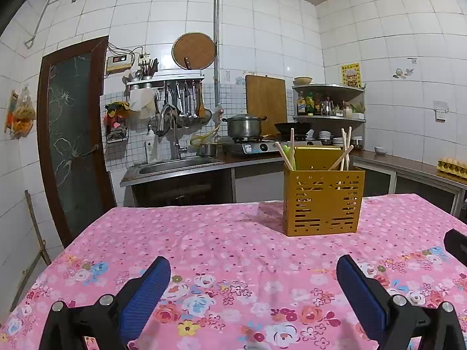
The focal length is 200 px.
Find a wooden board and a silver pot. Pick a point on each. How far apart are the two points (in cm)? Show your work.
Wooden board: at (265, 92), depth ≈ 165.1 cm
Silver pot: at (242, 125), depth ≈ 129.3 cm
Offset across the image ≈ 51.4 cm
Depth offset = 165.1 − 129.3 = 35.8 cm
Straight-line distance = √(offset across the image² + depth offset²) = √(51.4² + 35.8²) = 62.6 cm
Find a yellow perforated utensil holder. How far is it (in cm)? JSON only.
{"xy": [322, 201], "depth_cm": 35.8}
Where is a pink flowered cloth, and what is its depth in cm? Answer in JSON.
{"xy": [253, 330], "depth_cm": 18.9}
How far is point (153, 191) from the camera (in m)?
1.013
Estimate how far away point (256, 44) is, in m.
1.467
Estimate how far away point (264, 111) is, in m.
1.700
